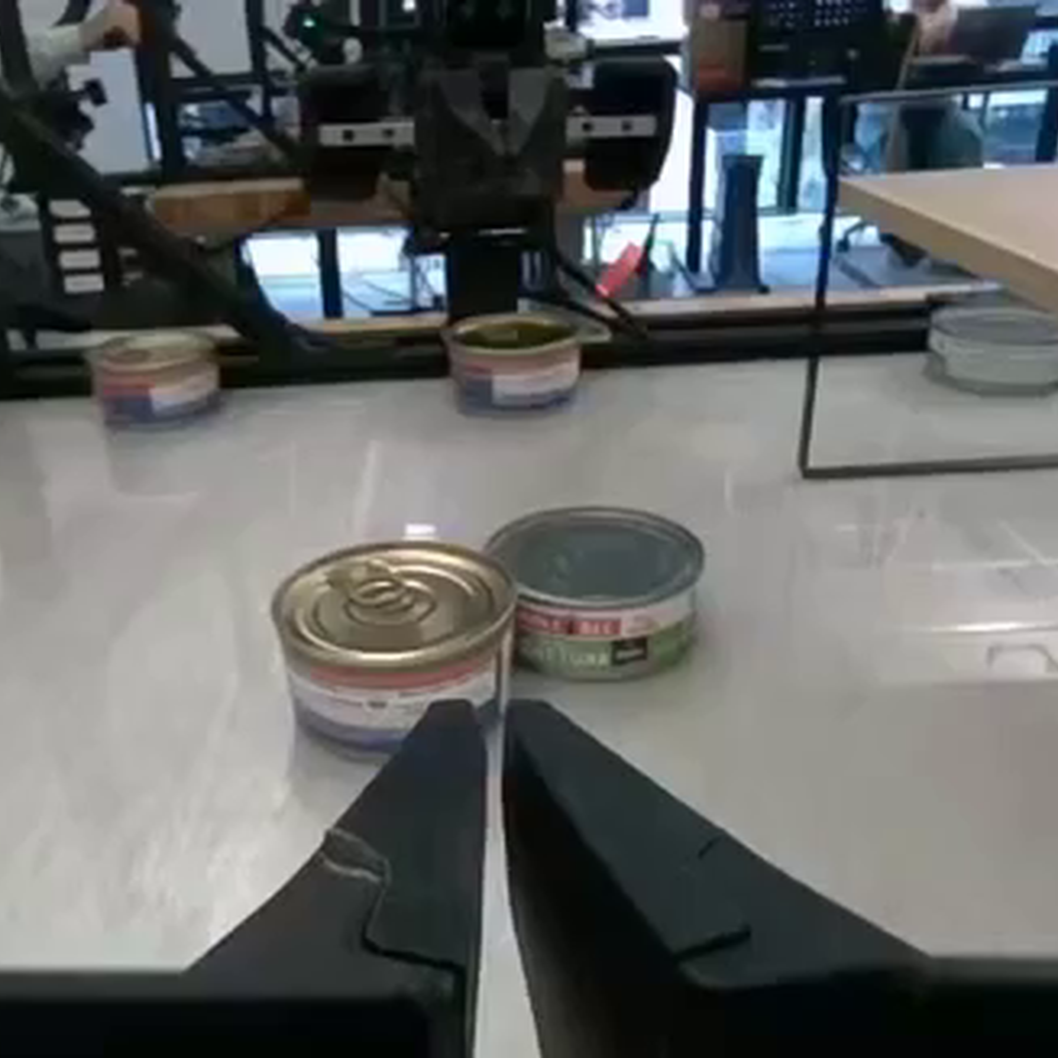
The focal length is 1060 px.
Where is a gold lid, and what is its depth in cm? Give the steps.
Location: (396, 603)
Endpoints: (273, 605), (512, 605)
Apparent size = 512 - 273 = 239 px
Physical size ~ 8.5 cm
Depth = focal length * physical size / apparent size = 1060 * 8.5 / 239 = 37.7 cm
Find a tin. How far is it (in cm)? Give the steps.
Location: (150, 370)
Endpoints: (94, 386), (219, 370)
Apparent size = sqrt((219 - 94)**2 + (386 - 370)**2) = 126 px
Physical size ~ 8.2 cm
Depth = focal length * physical size / apparent size = 1060 * 8.2 / 126 = 69.0 cm
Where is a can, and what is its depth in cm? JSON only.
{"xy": [603, 564], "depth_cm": 41.7}
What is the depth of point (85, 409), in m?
0.747
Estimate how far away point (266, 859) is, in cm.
33.3
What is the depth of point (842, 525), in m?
0.504
